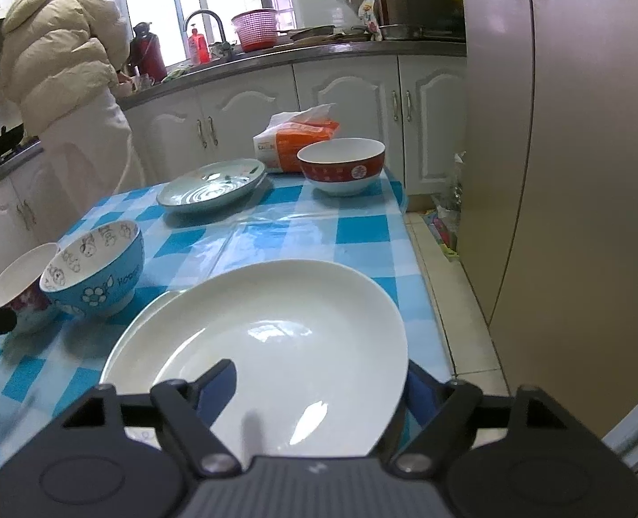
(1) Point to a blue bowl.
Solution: (95, 277)
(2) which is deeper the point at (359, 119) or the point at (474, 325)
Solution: The point at (359, 119).
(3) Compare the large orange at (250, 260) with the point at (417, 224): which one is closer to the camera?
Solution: I don't see a large orange.
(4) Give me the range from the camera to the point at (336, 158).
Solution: 0.444m.
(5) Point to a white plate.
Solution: (274, 341)
